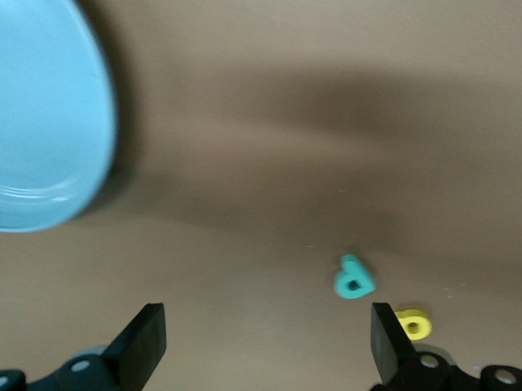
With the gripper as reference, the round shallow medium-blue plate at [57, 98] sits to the left.
